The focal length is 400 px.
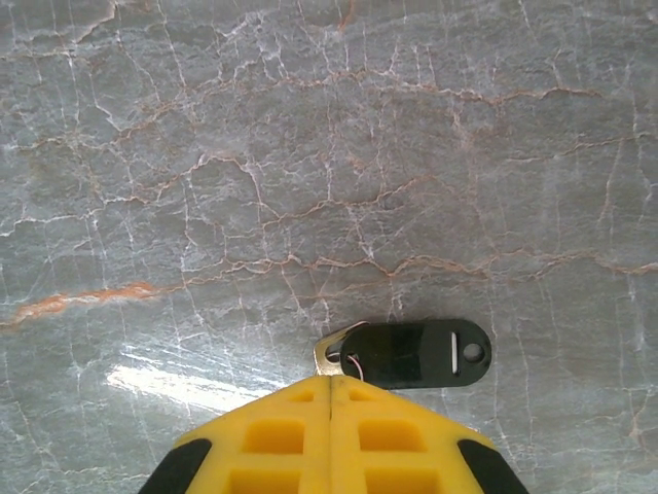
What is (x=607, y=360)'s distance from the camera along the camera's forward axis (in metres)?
0.127

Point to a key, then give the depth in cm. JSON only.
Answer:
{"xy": [329, 352], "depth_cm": 13.4}

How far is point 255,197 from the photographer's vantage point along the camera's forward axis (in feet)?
0.438

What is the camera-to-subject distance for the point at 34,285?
14.2cm

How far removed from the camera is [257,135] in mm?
132

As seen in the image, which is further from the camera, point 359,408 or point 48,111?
point 48,111

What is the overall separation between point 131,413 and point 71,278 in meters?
0.052

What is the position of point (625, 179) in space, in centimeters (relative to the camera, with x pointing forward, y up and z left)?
(12.3, 2.0, -9.1)

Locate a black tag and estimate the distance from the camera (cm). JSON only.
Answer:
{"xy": [422, 353], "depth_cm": 12.9}

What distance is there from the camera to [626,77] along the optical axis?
4.79 inches

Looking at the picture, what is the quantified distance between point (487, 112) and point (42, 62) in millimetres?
150

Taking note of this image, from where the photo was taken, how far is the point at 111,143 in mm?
137

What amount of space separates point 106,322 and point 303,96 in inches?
4.09

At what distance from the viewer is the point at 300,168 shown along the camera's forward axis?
0.432 feet

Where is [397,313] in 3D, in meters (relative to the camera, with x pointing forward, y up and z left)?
(0.132, -0.023, -0.021)

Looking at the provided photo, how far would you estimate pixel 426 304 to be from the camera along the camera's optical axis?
0.430 ft

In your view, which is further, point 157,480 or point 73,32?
point 73,32

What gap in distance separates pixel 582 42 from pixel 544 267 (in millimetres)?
70
